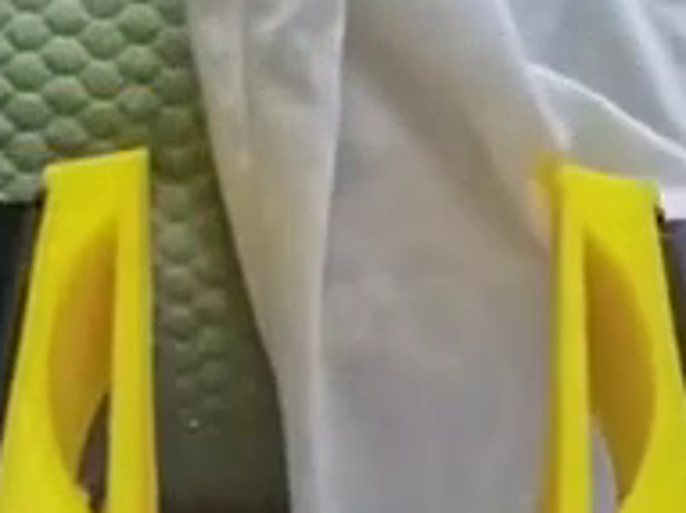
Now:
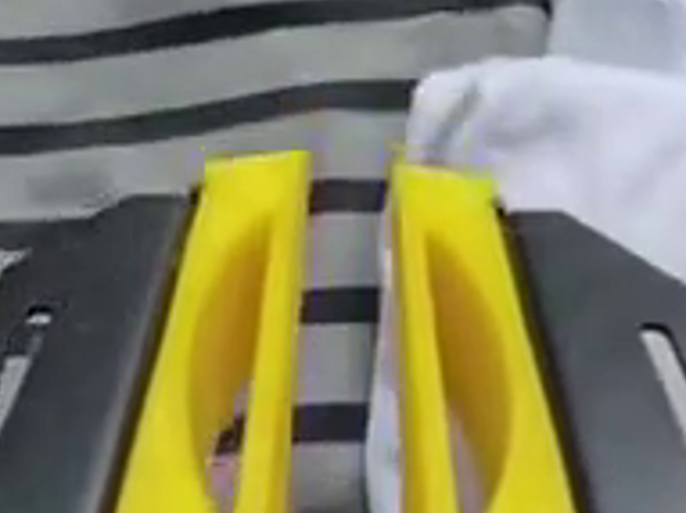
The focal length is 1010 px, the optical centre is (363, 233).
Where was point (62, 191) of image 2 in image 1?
out of view
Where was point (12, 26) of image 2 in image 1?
out of view
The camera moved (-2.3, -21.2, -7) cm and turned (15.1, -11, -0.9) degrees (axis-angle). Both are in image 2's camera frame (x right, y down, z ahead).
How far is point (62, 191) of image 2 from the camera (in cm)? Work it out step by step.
In image 1: out of view, so can't triangulate
Depth ≈ 32.1 cm
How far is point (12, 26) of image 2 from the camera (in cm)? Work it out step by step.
In image 1: out of view, so can't triangulate
Depth ≈ 34.7 cm
